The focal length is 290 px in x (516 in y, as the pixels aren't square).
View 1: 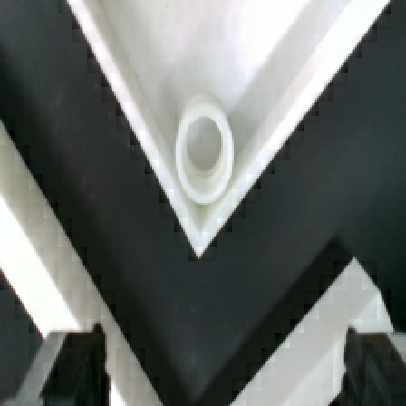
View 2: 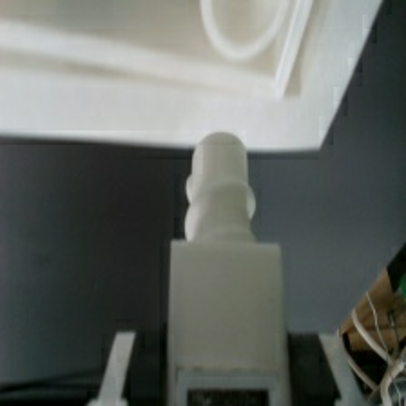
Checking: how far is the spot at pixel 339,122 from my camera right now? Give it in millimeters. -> Estimated at 181 millimeters.
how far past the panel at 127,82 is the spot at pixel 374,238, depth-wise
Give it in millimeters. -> It's 135 millimeters deeper.
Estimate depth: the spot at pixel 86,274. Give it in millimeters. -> Approximately 248 millimeters.
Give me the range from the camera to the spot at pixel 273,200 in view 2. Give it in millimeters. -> Around 216 millimeters.
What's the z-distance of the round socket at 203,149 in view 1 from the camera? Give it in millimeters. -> It's about 186 millimeters away.
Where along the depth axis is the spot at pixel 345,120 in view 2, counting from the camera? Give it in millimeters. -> Approximately 181 millimeters.
